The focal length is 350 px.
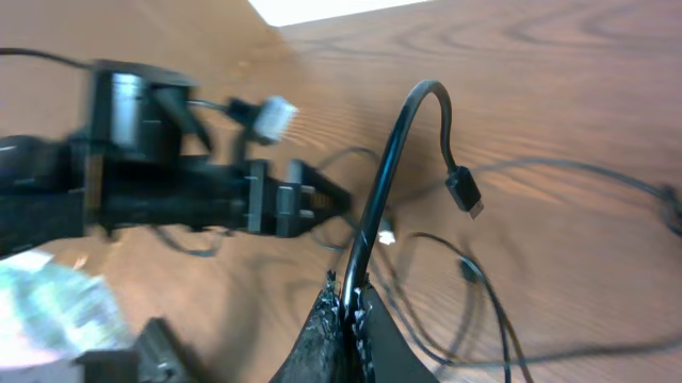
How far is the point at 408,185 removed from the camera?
0.45m

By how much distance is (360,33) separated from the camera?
0.71 metres

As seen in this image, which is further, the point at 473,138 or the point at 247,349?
the point at 247,349

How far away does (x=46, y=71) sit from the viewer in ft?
2.29

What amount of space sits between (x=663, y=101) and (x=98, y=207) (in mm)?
506

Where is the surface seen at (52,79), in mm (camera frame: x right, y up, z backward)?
(-590, 230, -708)

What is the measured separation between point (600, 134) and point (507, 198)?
0.11m

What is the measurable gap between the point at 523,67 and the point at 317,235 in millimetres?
357

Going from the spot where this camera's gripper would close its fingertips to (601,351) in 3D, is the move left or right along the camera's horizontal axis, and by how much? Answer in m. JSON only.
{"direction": "right", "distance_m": 0.209}

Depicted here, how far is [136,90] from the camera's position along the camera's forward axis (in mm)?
229

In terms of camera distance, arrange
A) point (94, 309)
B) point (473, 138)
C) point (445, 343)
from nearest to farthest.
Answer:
point (445, 343) → point (473, 138) → point (94, 309)

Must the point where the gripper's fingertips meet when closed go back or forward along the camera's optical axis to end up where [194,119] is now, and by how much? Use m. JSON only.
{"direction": "forward", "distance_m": 0.163}

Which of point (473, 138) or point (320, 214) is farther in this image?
point (473, 138)

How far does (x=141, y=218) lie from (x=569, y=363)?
35.9 cm

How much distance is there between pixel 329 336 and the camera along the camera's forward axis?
0.07 metres

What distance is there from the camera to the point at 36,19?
0.67 m

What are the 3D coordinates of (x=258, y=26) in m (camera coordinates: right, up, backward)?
(-0.227, 0.470, -0.984)

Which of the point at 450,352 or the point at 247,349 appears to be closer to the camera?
the point at 450,352

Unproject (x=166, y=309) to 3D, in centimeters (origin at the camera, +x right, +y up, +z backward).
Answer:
(-30.5, -21.2, -61.2)

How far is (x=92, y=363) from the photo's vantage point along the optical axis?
361 mm

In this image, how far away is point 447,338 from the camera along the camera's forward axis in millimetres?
338

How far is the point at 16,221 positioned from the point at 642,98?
537 millimetres

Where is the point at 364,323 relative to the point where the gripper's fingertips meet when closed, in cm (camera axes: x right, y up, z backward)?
(0.6, 0.6, 2.1)

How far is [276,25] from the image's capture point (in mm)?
987

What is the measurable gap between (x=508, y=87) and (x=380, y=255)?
10.70 inches

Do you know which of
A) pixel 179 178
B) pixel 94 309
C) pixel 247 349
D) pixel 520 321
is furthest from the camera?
pixel 94 309

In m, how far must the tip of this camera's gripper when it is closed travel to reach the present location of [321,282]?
0.37
